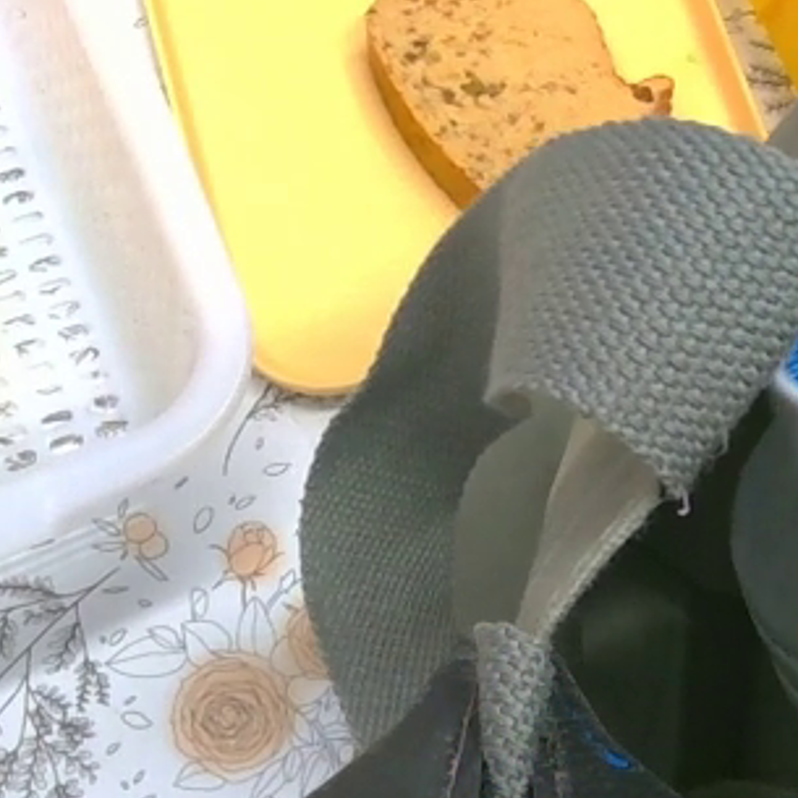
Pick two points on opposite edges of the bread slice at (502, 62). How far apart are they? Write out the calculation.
Actual size ~ 8.9 cm
Edges: (391, 113), (596, 19)
Size in the image = sqrt((596 - 391)**2 + (113 - 19)**2) = 226 px
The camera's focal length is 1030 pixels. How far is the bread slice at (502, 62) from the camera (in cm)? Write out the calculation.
Distance = focal length * actual size / size in the image = 1030 * 8.9 / 226 = 40.6 cm
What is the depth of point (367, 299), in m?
0.38
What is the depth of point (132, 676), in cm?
34.0
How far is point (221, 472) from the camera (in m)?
0.36
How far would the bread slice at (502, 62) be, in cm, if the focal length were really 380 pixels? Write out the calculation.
Distance = focal length * actual size / size in the image = 380 * 8.9 / 226 = 15.0 cm
